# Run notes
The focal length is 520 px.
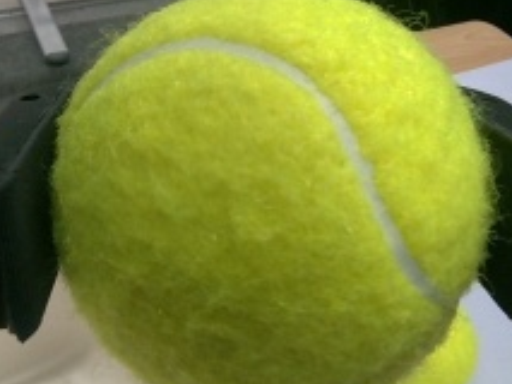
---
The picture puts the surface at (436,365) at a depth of 0.9 ft.
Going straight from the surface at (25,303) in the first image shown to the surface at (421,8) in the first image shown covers 5.8 ft.
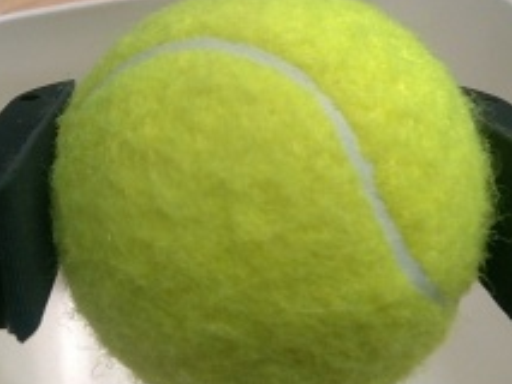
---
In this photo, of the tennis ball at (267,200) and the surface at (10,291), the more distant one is the surface at (10,291).
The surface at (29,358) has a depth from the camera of 0.7 ft.
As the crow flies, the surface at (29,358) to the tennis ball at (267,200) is 0.6 ft.
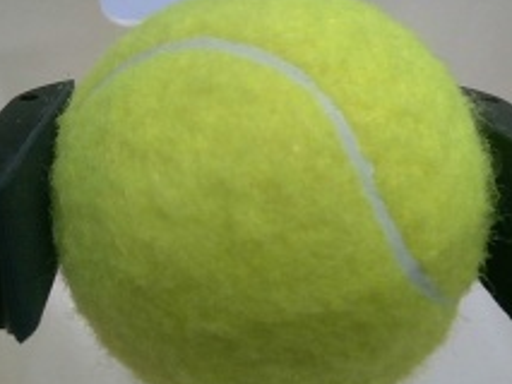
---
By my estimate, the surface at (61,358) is 0.6 ft from the camera.
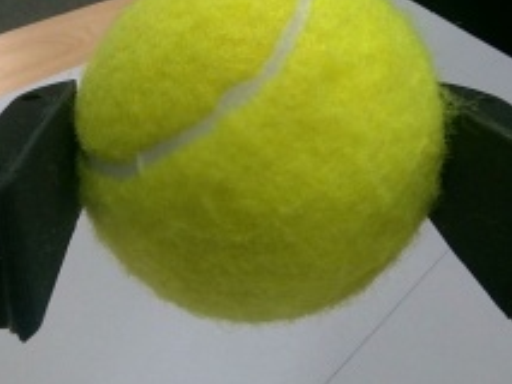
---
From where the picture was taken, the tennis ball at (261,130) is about 0.2 ft away.
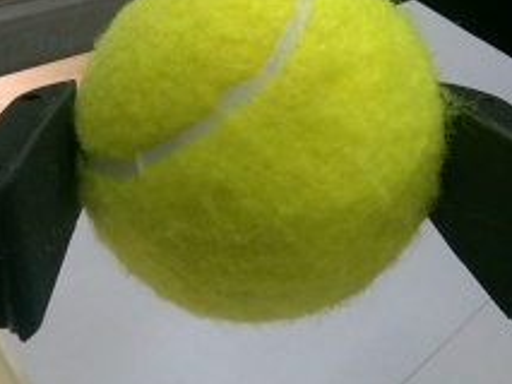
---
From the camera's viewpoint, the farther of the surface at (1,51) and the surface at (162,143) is the surface at (1,51).
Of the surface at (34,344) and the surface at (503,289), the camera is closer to the surface at (503,289).
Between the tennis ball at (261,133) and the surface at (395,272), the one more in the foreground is the tennis ball at (261,133).
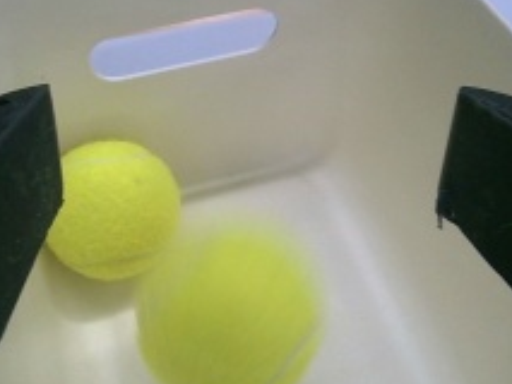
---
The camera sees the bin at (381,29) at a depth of 0.7 ft.
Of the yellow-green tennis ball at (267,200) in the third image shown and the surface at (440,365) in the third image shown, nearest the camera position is the yellow-green tennis ball at (267,200) in the third image shown.
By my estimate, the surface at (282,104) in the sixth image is 0.9 ft from the camera.
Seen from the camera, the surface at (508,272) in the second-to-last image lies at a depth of 0.3 ft.
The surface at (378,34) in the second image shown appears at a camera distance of 0.2 ft.
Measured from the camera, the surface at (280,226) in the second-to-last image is 0.2 ft away.
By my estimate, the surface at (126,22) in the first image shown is 5.8 ft from the camera.
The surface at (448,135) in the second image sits 0.2 ft from the camera.
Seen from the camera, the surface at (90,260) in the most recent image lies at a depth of 0.8 ft.
